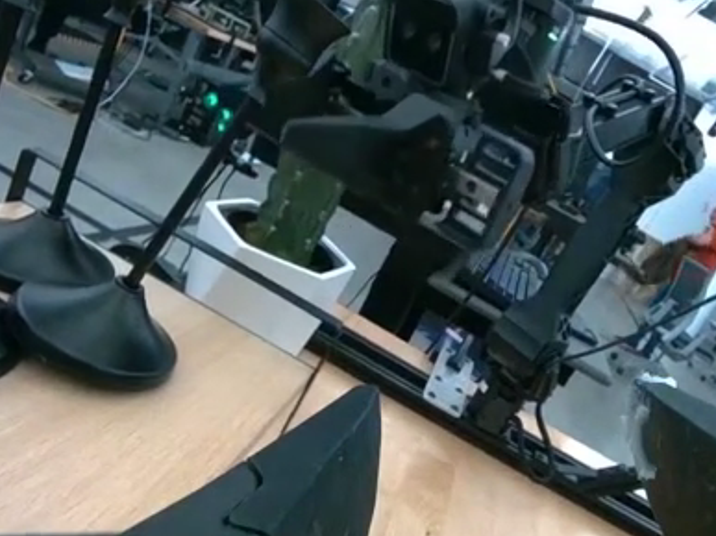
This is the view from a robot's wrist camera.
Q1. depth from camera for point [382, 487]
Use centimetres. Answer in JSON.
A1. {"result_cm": 53.0}

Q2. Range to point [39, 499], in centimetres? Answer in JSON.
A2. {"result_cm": 19.7}

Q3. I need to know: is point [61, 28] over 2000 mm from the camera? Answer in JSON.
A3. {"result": true}

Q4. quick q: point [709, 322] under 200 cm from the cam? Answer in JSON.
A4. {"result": false}

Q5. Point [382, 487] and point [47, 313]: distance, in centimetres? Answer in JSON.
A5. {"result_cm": 35.9}

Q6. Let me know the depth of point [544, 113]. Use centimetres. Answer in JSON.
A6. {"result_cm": 36.8}

